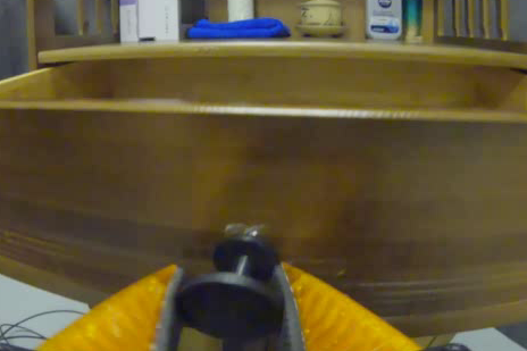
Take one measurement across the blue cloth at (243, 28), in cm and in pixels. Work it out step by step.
Physical span: about 14.6 cm
Edges: (187, 30), (286, 27)
Apparent span = sqrt((286 - 187)^2 + (30 - 27)^2) = 99 px
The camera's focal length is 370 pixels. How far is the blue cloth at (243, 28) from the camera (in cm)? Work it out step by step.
Distance from the camera = focal length * physical span / apparent span = 370 * 14.6 / 99 = 54.6 cm
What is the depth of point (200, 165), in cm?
14.1
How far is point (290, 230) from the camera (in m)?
0.143
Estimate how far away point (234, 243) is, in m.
0.137
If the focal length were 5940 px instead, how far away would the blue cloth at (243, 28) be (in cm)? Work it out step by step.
Distance from the camera = focal length * physical span / apparent span = 5940 * 14.6 / 99 = 876.0 cm
